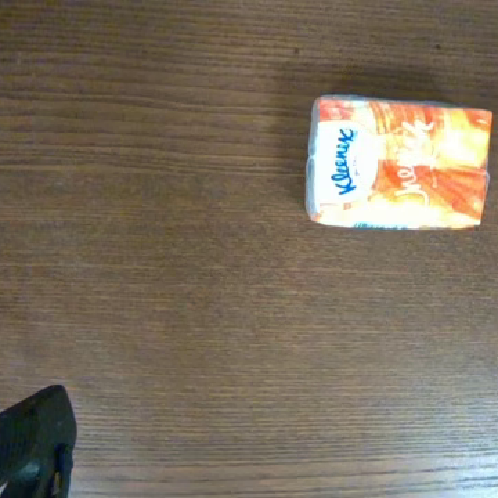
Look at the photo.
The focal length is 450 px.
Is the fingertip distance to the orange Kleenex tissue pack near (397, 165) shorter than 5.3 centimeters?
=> no
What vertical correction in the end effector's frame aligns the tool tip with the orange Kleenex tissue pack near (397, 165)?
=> up by 2.1 centimeters
